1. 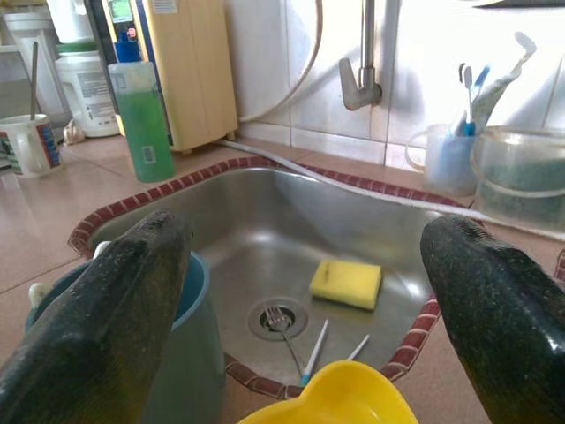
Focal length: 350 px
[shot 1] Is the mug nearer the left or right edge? Left.
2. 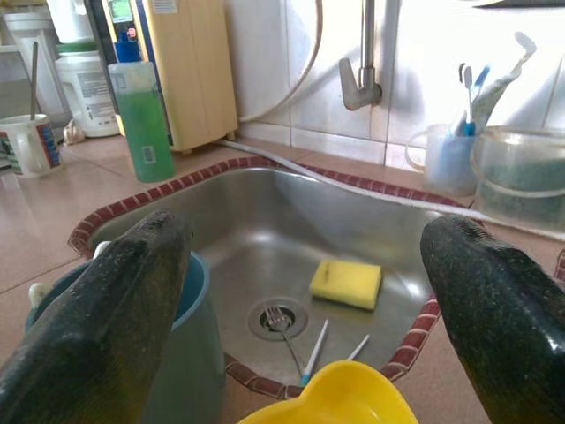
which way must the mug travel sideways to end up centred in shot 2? Right.
